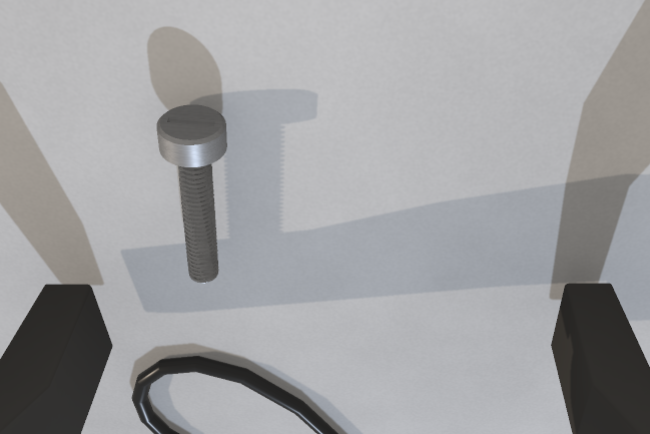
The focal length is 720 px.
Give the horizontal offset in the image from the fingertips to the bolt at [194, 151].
That's 2.0 cm to the left.
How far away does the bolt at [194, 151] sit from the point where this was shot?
Estimated at 11.8 cm.
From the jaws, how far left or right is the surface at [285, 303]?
1.0 cm to the left.
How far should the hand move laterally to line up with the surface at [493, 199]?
3.2 cm to the right, more or less.
